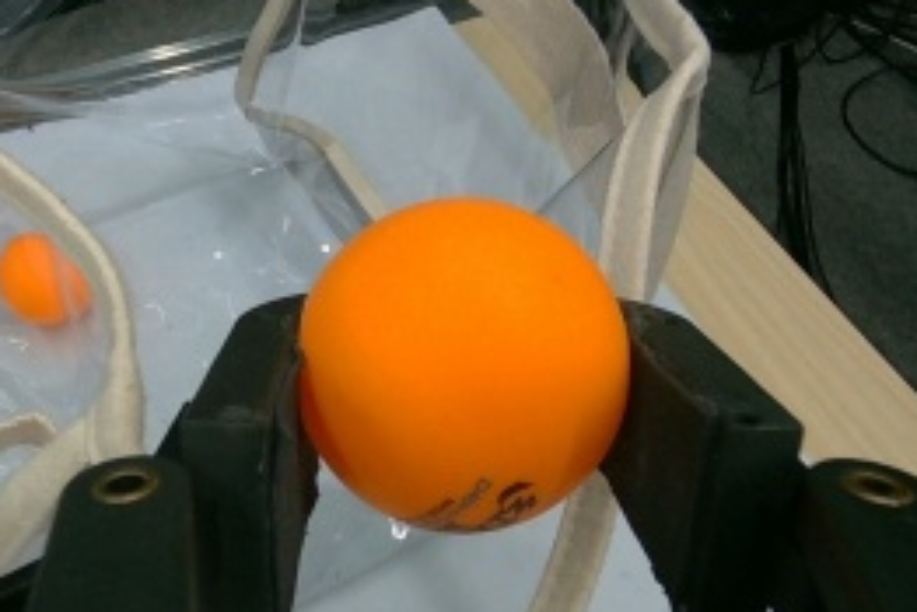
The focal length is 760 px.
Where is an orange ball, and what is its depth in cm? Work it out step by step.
Location: (43, 285)
Edges: (3, 248), (72, 317)
Span in the image = √((72 - 3)² + (317 - 248)²) = 98 px
Actual span ≈ 3.9 cm
Distance from the camera = focal length · actual span / span in the image = 760 · 3.9 / 98 = 30.2 cm
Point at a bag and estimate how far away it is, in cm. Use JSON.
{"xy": [295, 148], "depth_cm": 38.4}
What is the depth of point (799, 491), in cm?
6.9
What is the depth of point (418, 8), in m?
0.463
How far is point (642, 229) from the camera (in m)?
0.148
